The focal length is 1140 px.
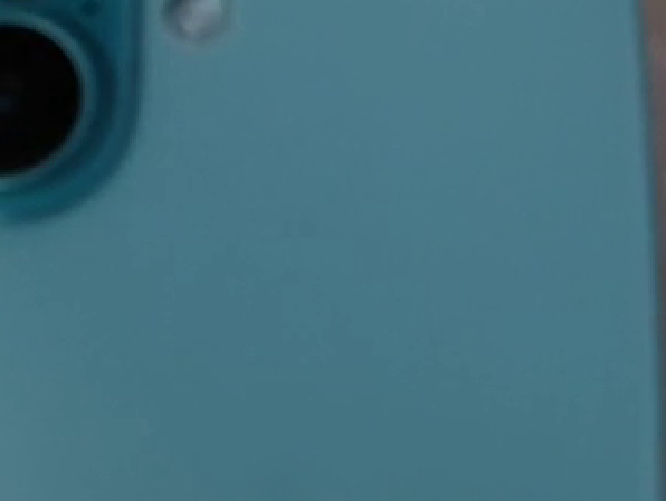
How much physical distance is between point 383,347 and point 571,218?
2.0 centimetres

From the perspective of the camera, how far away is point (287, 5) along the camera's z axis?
0.328ft

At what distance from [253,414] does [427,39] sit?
0.036 meters

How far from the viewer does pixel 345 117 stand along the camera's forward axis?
9.9 cm

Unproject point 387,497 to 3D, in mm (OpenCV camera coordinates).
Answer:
(5, 20, 94)

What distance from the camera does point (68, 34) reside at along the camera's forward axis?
96mm

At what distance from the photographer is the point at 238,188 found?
0.318 ft

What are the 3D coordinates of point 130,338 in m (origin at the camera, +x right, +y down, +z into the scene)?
(-0.017, 0.007, 0.094)

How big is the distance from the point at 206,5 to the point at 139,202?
19 millimetres

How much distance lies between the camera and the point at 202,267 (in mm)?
96

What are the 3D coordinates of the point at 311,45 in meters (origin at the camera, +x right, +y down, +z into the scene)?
(-0.002, -0.018, 0.099)

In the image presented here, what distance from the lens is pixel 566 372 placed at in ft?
0.316

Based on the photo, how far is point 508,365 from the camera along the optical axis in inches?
3.79

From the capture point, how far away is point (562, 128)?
0.328ft

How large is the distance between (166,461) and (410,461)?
0.020 metres

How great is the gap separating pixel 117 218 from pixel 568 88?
0.041 metres

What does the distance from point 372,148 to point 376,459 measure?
0.026 m

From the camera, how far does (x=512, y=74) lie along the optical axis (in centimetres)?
10.0
